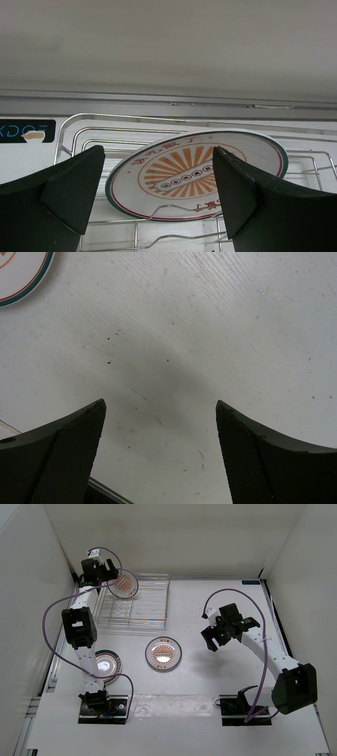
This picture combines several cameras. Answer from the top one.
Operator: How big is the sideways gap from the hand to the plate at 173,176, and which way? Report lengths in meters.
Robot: 0.015 to the right
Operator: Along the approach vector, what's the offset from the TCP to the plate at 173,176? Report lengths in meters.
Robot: 0.014
